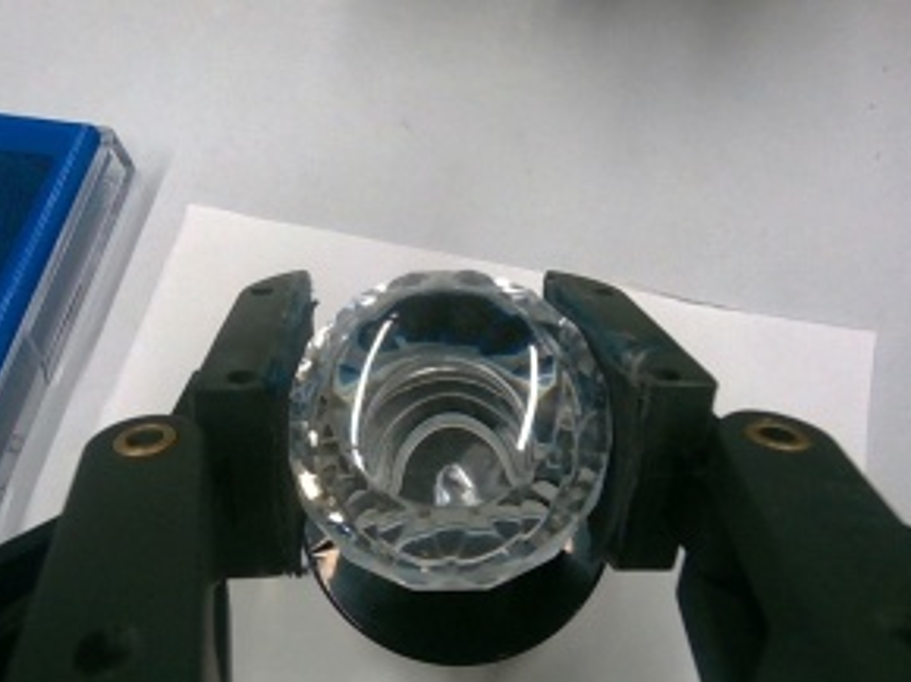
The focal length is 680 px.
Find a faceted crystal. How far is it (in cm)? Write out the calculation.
Position in the image: (450, 416)
Endpoints: (449, 275), (449, 589)
Apparent span = 589 − 275 = 314 px
Actual span ≈ 4.4 cm
Depth = focal length × actual span / apparent span = 680 × 4.4 / 314 = 9.5 cm
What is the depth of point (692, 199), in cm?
14.8
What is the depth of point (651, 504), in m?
0.087
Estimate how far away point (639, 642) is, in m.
0.118
